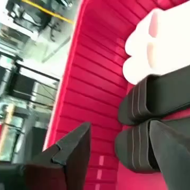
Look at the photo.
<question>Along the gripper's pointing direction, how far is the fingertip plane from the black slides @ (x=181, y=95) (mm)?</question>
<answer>232 millimeters</answer>
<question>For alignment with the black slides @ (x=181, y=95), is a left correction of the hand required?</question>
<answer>no</answer>
